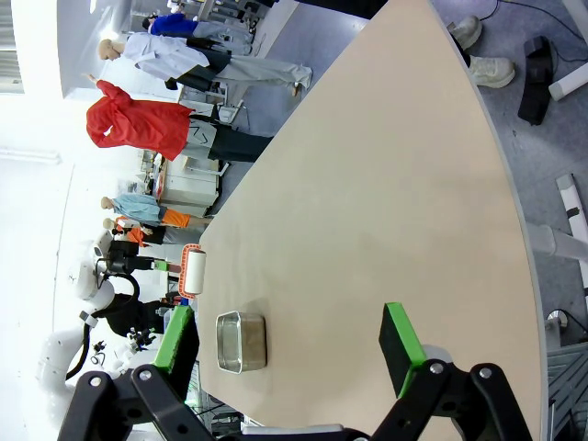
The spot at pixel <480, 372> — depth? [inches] roughly 3.5 inches
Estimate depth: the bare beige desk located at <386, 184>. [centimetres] roughly 37.1 centimetres
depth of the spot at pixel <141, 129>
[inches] roughly 79.4 inches
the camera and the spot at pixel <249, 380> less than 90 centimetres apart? yes
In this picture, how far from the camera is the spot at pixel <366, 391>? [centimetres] roughly 35.6 centimetres
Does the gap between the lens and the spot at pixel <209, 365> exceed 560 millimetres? yes
